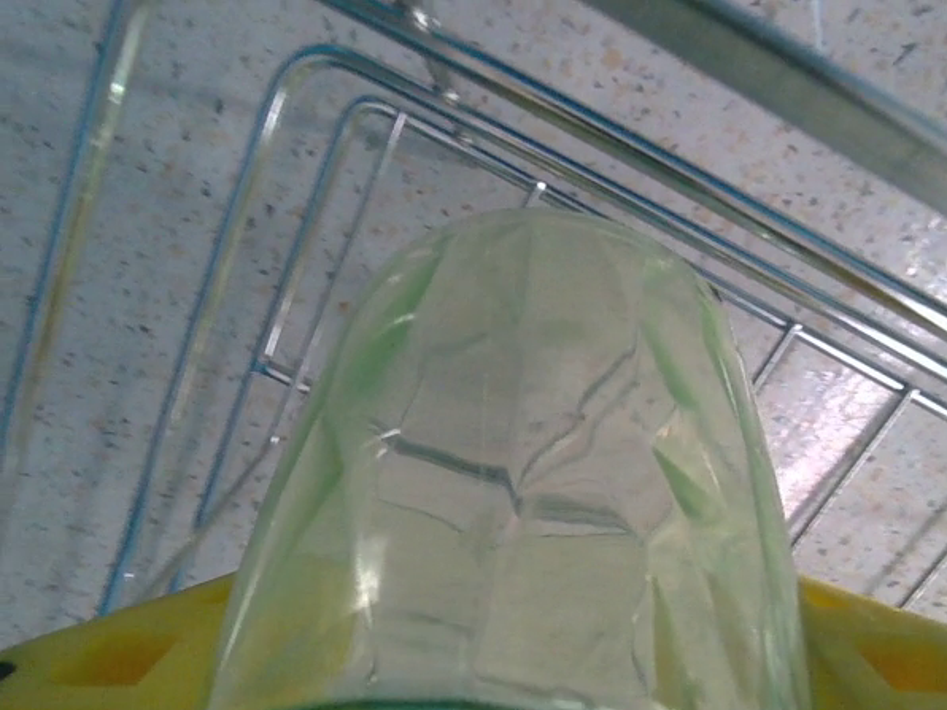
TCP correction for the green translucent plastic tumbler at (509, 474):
left 1 mm; up 34 mm
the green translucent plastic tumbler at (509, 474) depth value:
65 mm
